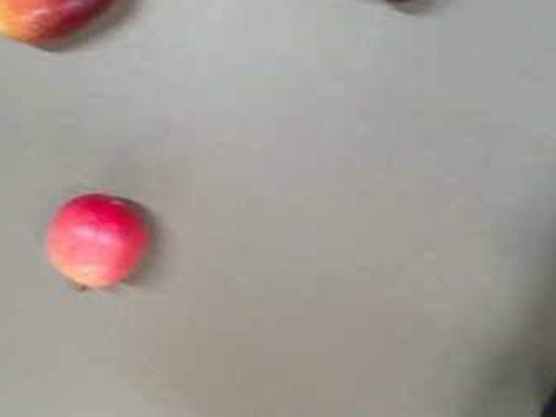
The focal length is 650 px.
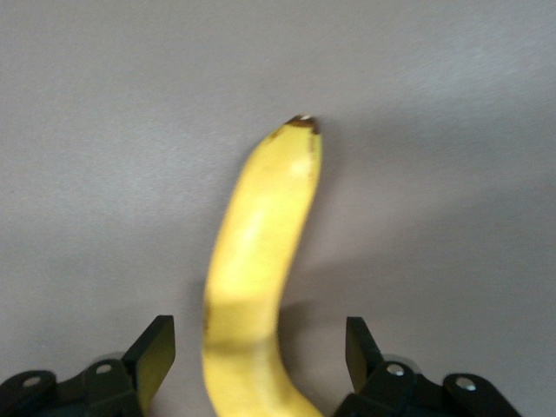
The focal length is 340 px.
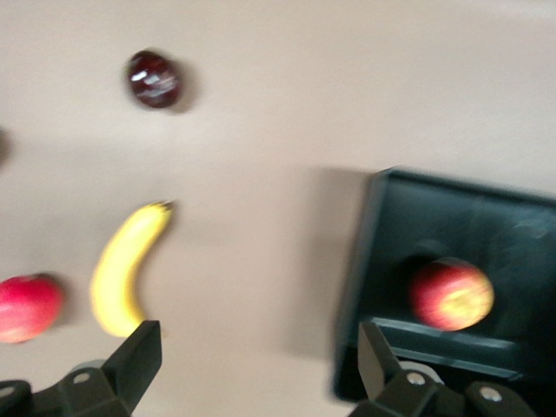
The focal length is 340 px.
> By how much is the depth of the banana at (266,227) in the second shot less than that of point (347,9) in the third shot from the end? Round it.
0.38 m
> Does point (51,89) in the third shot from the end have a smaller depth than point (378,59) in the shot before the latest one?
no
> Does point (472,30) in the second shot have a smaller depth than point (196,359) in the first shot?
yes
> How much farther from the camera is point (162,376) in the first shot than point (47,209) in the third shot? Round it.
0.17 m
